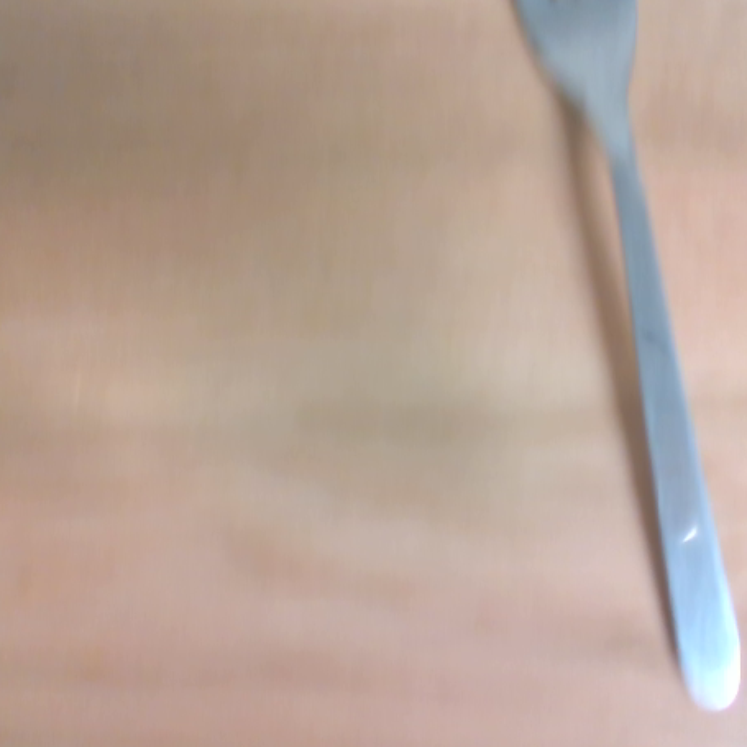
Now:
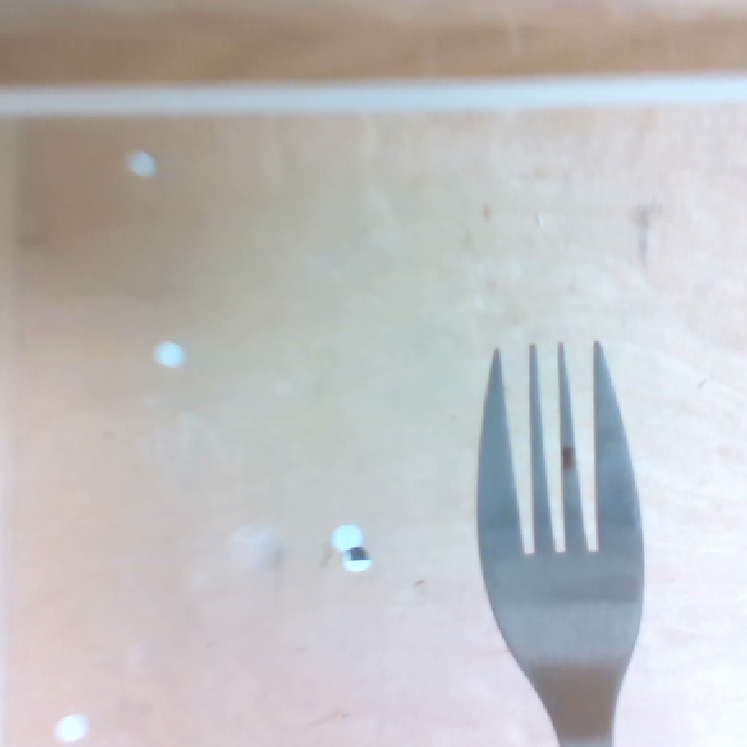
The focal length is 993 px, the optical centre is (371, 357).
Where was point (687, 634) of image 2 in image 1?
out of view
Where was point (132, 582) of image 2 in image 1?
out of view
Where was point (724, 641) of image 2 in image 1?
out of view
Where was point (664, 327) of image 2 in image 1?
out of view
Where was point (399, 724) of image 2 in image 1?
out of view
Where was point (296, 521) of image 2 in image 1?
out of view
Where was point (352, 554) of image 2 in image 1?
out of view
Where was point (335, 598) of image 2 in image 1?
out of view
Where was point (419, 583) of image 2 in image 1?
out of view
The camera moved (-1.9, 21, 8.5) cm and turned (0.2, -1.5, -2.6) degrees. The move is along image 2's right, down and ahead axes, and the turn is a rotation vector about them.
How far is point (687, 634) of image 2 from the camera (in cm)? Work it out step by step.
In image 1: out of view, so can't triangulate
Estimated depth ≈ 31.5 cm
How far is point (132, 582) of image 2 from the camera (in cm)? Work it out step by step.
In image 1: out of view, so can't triangulate
Estimated depth ≈ 32.1 cm
